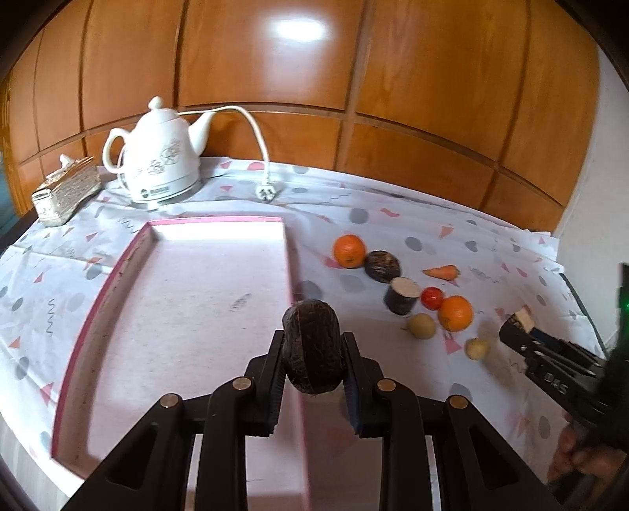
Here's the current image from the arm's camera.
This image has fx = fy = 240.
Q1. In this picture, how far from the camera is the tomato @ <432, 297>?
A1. About 9.8 in.

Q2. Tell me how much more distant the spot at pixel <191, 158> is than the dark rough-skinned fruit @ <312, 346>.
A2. About 9.7 in.

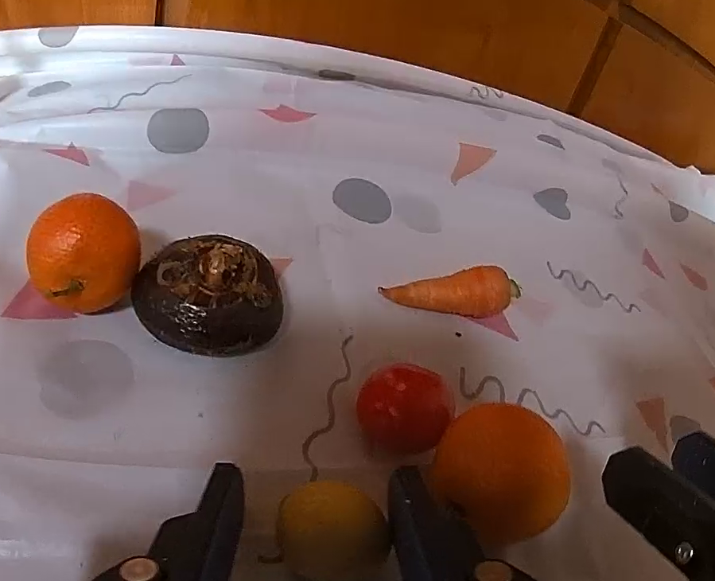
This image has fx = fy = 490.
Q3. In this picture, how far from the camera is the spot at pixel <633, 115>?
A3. About 17.7 in.

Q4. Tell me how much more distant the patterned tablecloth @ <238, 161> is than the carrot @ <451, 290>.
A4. About 1.5 in.

